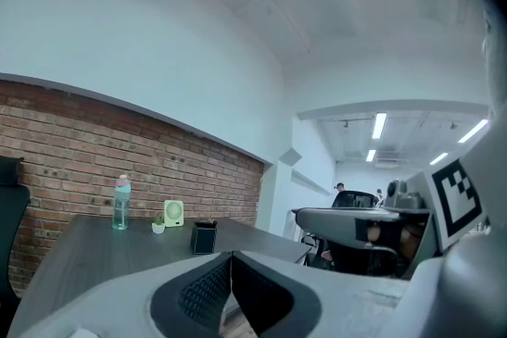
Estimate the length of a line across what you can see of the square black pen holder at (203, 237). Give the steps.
True size ≈ 10.0 cm
Edge pixels: (191, 237), (215, 237)
Size in pixels = 215 - 191 = 24 px
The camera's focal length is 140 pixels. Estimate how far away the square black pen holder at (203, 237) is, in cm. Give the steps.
Distance from the camera = focal length × true size / size in pixels = 140 × 10.0 / 24 = 58.3 cm
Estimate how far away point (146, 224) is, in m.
0.747
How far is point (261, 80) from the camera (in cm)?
143.2
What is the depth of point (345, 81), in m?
1.182
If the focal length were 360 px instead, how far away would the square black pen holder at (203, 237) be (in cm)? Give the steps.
Distance from the camera = focal length × true size / size in pixels = 360 × 10.0 / 24 = 150.0 cm
